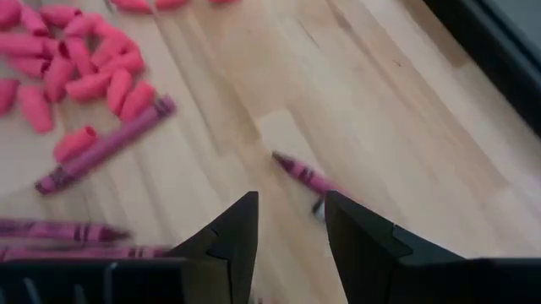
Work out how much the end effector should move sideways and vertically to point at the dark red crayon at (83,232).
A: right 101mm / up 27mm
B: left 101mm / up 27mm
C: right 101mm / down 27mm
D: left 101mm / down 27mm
D
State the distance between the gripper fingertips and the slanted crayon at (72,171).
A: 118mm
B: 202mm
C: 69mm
A
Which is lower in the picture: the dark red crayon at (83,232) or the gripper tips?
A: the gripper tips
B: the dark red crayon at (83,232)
B
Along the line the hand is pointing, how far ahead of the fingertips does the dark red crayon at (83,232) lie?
14mm
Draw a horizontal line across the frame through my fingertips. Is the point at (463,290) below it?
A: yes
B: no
A
